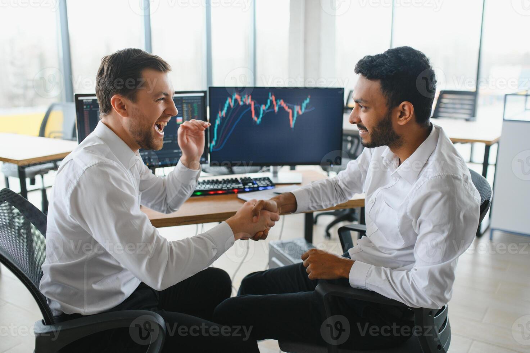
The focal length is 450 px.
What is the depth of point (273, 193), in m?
2.104
